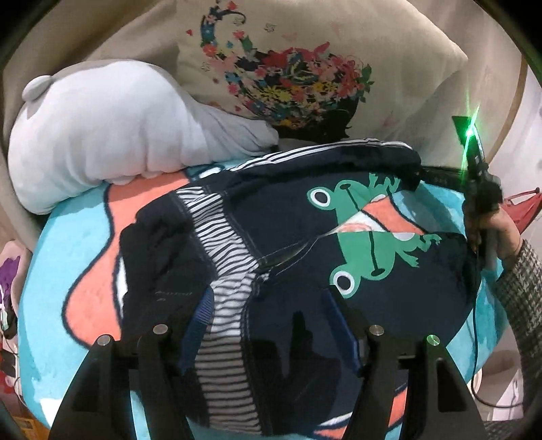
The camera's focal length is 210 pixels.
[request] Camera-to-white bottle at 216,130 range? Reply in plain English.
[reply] I can't see the white bottle here.
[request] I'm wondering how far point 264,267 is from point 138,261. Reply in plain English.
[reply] The distance from point 138,261 to point 264,267 is 120 mm.
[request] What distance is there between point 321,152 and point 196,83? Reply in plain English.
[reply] Taking depth into account, point 321,152 and point 196,83 are 176 mm apart.
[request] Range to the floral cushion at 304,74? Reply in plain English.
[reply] Measured from the camera, the floral cushion at 304,74 is 163 mm away.
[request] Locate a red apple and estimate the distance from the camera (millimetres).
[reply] This photo doesn't show any red apple.
